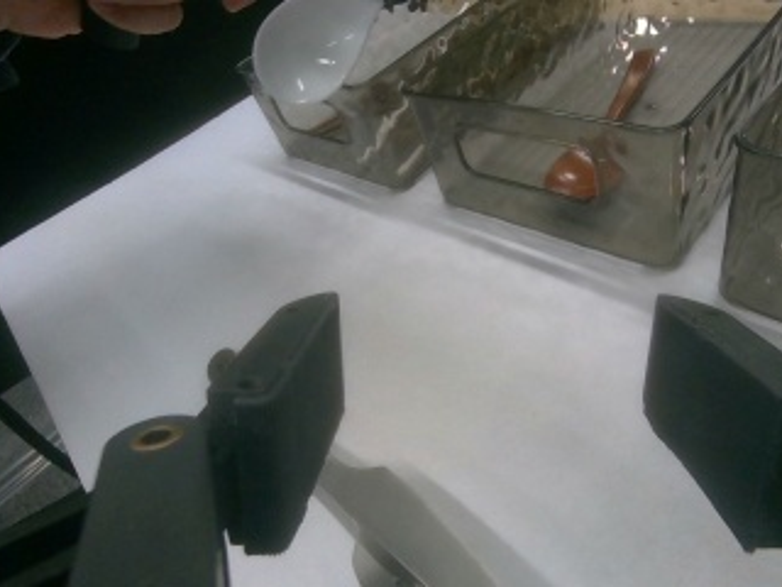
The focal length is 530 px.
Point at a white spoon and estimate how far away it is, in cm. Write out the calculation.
Position in the image: (311, 33)
Edges: (255, 51), (360, 51)
Apparent size = 360 - 255 = 105 px
Physical size ≈ 4.9 cm
Distance from the camera = focal length * physical size / apparent size = 530 * 4.9 / 105 = 24.7 cm
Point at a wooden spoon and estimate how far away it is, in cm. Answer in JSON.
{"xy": [570, 177], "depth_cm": 29.0}
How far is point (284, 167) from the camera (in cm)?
42.6
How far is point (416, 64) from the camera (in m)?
0.317
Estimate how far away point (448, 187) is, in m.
0.317
